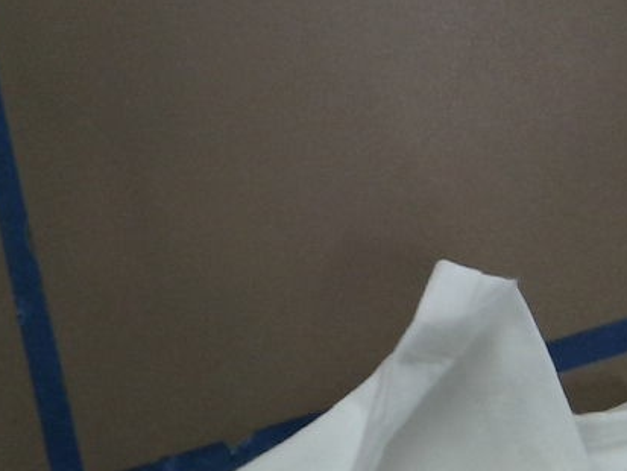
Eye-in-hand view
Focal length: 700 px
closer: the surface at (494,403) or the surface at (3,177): surface at (494,403)
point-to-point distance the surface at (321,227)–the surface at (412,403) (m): 0.062
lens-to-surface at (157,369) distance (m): 0.217
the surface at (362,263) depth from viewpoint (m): 0.219
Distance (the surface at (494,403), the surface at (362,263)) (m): 0.058
